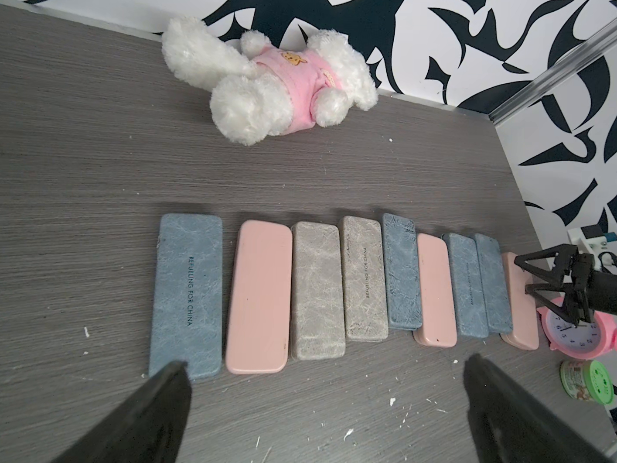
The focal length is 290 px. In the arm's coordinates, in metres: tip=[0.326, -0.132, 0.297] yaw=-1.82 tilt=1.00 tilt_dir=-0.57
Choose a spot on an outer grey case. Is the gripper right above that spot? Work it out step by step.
Outer grey case: pixel (186, 335)
Going straight down, the gripper lands at: (216, 372)
Gap right in the image ≈ -0.034 m
Gap up in the image ≈ 0.031 m
Image right, in the arm's axes = (cos(yaw), sin(yaw)) = (cos(-1.82), sin(-1.82)) = (-0.247, -0.969)
Image up, in the arm's axes = (-sin(yaw), cos(yaw)) = (0.969, -0.247)
Move = gap right × image right + gap up × image up = -0.034 × (-0.247, -0.969) + 0.031 × (0.969, -0.247) = (0.038, 0.025) m
Target = tip + move = (0.326, -0.132) + (0.038, 0.025) = (0.364, -0.107) m
Distance to move = √(0.038² + 0.025²) = 0.045 m
Lined up (within 0.02 m)? 0.045 ≥ 0.02, so no
